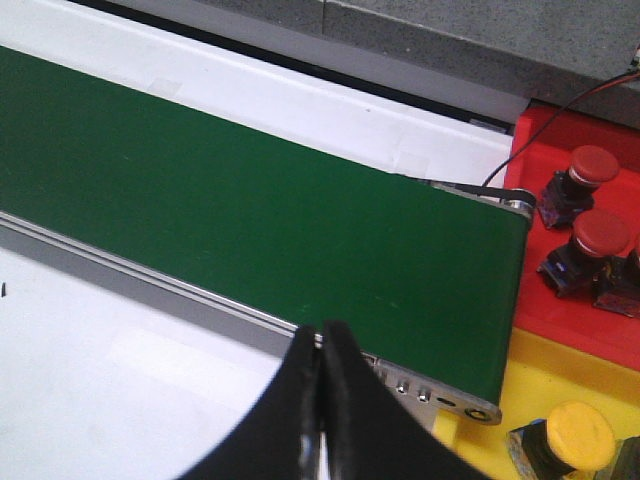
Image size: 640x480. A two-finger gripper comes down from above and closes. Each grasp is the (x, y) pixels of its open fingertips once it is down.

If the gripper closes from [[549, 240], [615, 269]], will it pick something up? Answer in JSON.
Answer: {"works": true}

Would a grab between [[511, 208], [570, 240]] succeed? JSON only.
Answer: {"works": false, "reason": "finger_hits_object"}

